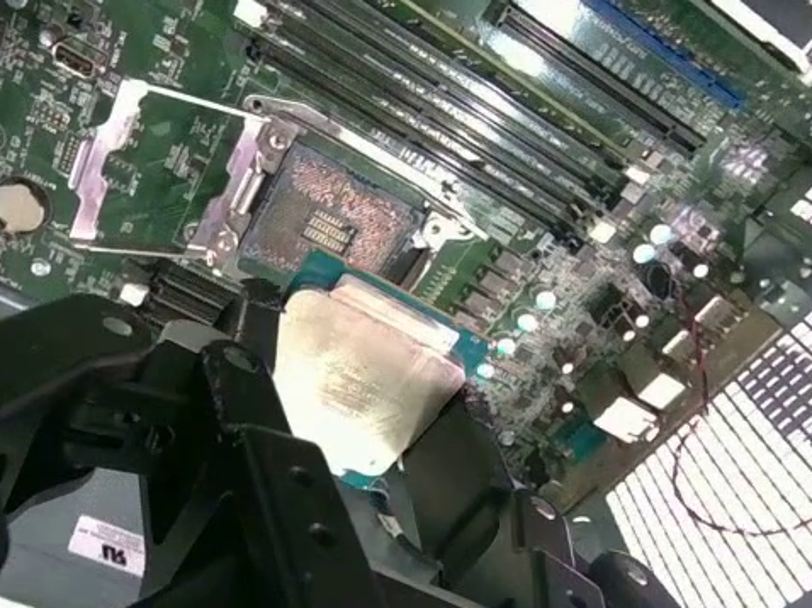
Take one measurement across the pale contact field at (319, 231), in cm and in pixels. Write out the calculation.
Physical size ≈ 5.6 cm
Edge pixels: (264, 199), (384, 269)
Apparent size = √((384 − 264)² + (269 − 199)²) = 139 px
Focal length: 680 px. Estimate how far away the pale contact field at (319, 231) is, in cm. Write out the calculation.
Distance = focal length × physical size / apparent size = 680 × 5.6 / 139 = 27.4 cm
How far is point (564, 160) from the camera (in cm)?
25.1
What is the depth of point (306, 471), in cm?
8.7
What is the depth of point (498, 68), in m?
0.234
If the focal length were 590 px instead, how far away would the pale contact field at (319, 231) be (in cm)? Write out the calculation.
Distance = focal length × physical size / apparent size = 590 × 5.6 / 139 = 23.8 cm
